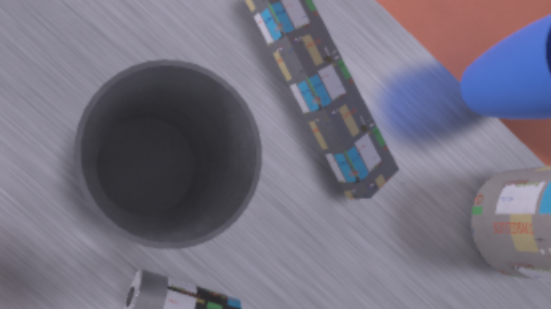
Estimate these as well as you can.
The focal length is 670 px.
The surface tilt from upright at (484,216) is 0°.
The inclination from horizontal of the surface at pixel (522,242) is 90°.
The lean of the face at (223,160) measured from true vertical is 10°.
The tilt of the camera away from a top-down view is 20°.
